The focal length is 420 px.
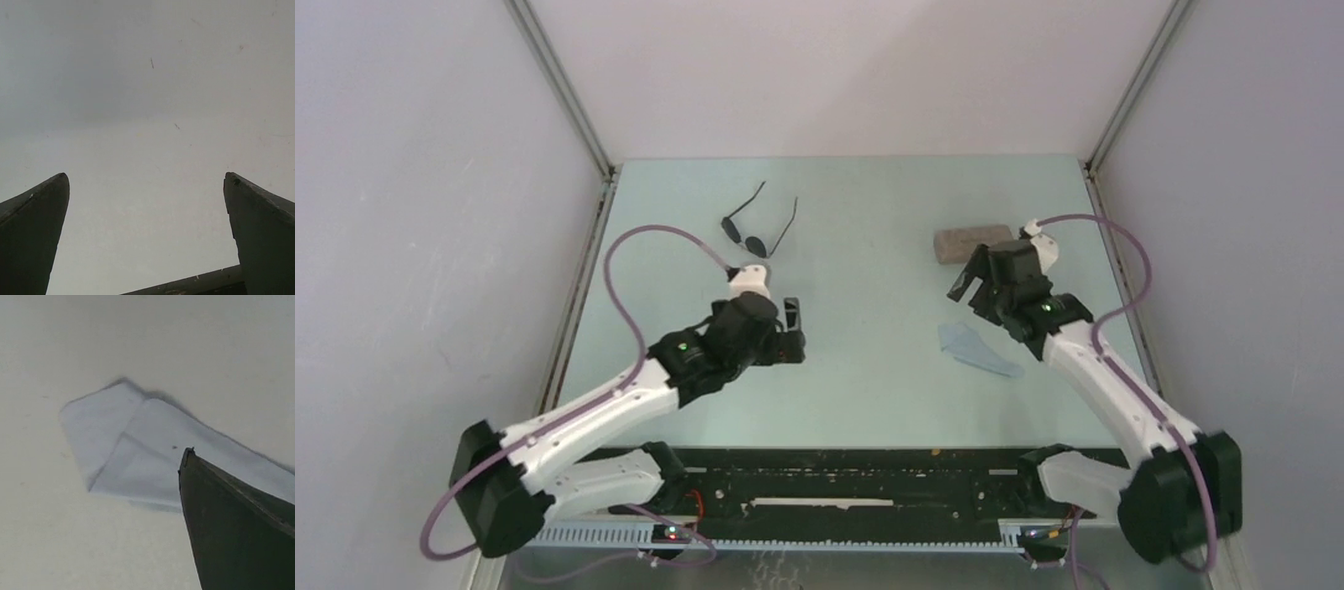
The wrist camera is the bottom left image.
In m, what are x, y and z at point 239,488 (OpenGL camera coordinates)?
(0.024, -0.012, -0.120)

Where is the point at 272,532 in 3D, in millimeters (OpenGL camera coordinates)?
(24, -18, -92)

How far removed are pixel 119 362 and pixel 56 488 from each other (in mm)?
95

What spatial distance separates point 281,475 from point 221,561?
15.3 centimetres

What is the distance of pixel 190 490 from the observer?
0.14m

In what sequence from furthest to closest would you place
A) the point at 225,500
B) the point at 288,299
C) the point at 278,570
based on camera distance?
1. the point at 288,299
2. the point at 225,500
3. the point at 278,570

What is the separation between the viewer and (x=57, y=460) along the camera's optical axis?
282mm

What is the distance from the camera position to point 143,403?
0.871 ft

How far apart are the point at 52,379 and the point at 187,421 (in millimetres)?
91

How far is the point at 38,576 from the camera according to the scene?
30.1 centimetres

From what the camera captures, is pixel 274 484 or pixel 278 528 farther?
pixel 274 484

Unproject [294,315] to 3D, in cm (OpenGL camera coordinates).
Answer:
(7.9, 7.0, -24.6)

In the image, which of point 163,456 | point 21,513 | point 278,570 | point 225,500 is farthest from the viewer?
point 21,513

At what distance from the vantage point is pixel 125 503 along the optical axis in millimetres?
280

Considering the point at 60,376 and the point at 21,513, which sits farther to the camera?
the point at 21,513

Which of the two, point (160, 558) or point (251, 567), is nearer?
point (251, 567)

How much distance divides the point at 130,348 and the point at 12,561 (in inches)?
6.90

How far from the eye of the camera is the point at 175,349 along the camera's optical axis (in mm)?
258

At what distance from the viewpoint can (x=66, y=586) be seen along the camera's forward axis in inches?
11.75

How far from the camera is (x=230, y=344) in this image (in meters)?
0.25

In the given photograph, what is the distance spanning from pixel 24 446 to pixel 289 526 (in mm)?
221

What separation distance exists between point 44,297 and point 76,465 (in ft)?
0.37

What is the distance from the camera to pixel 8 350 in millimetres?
273
